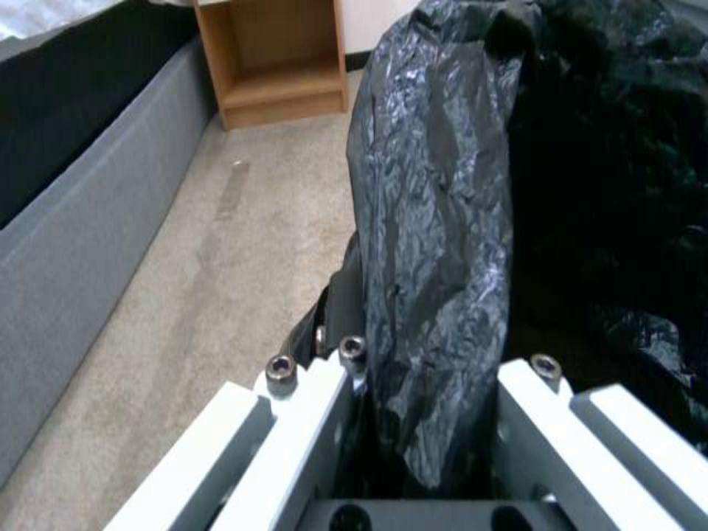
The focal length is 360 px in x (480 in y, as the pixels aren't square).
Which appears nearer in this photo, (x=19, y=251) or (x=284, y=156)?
(x=19, y=251)

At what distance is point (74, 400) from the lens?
1.752 ft

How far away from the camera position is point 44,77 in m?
0.578

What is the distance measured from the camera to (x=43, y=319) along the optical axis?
0.514 metres

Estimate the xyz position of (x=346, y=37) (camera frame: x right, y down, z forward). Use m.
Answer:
(-0.031, -0.631, 1.320)

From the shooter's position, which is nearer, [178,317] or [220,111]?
[178,317]

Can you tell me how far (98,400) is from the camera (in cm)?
53.1

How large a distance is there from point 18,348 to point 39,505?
156mm

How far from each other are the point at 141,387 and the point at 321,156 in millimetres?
599

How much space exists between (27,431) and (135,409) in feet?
0.434

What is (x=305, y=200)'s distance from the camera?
0.829 m

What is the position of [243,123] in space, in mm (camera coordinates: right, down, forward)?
(-351, -339, 1139)

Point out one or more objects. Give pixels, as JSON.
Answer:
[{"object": "black bag", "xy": [434, 221]}]

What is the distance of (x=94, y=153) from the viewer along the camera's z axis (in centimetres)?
65.7

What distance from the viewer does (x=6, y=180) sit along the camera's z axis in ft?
1.665

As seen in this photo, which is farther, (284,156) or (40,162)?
(284,156)

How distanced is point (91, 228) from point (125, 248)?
86 mm

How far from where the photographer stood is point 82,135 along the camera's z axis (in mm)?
654
